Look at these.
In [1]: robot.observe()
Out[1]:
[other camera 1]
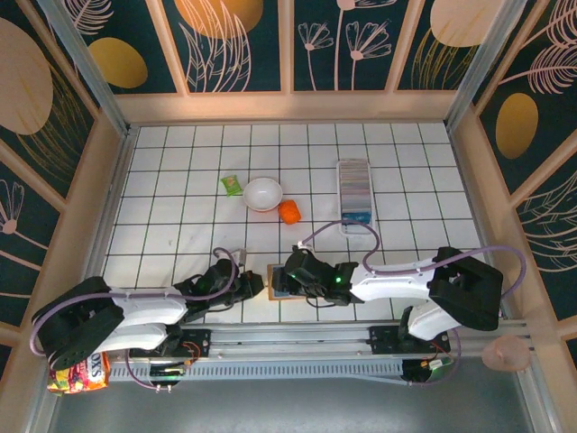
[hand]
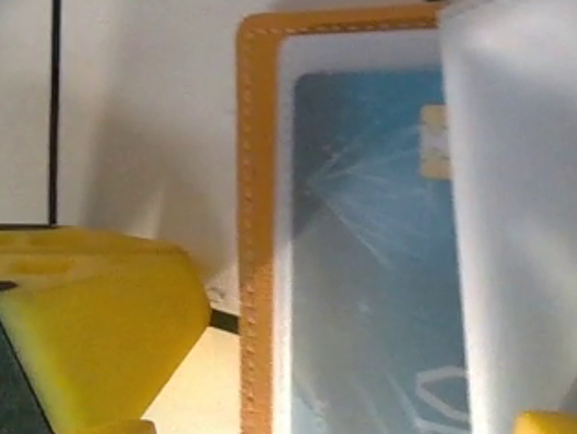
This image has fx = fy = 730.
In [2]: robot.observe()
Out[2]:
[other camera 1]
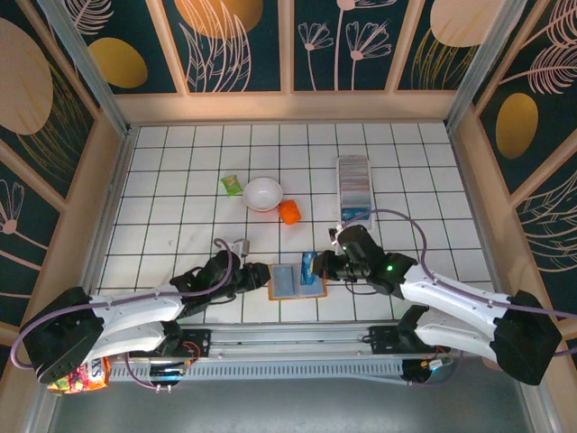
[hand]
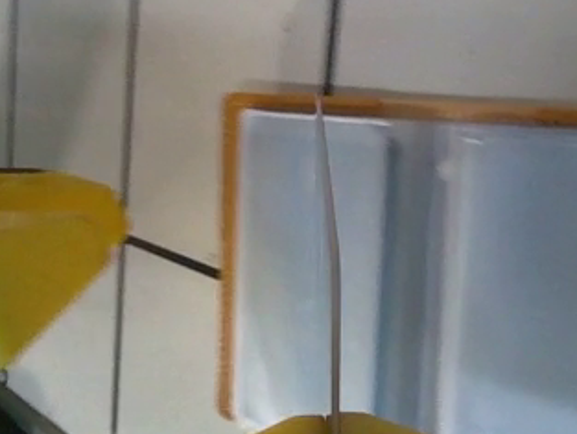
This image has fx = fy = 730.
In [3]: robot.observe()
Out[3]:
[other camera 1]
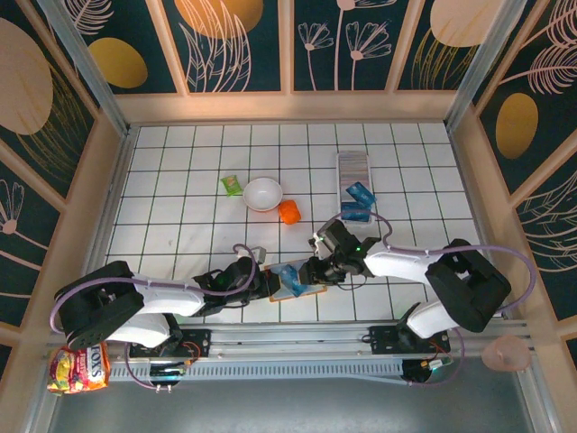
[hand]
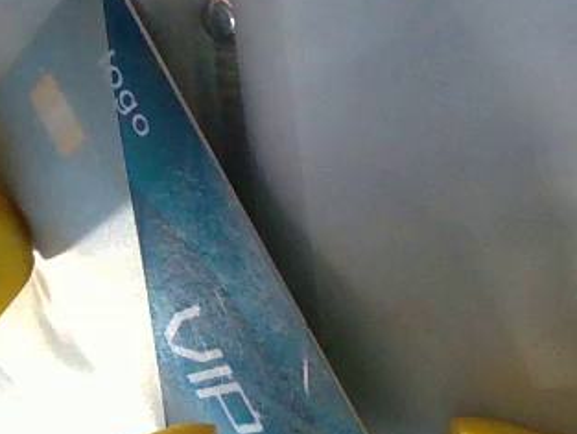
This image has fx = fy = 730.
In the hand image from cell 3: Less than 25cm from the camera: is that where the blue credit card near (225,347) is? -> yes
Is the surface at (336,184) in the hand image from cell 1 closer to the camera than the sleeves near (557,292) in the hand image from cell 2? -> yes
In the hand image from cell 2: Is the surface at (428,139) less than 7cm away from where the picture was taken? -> no
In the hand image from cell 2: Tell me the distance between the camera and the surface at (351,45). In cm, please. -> 19.6cm
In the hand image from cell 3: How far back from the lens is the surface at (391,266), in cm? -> 8.7cm
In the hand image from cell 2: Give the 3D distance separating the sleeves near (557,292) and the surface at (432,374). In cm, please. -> 3.9cm
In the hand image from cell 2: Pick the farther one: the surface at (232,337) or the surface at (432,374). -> the surface at (232,337)
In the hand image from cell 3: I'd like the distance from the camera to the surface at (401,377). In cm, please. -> 9.3cm
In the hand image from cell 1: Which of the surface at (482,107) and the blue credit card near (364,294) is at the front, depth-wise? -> the surface at (482,107)
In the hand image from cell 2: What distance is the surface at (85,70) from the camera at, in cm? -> 29.5cm
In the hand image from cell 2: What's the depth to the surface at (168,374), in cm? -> 27.0cm
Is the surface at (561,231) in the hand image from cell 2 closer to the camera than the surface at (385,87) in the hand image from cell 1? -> no
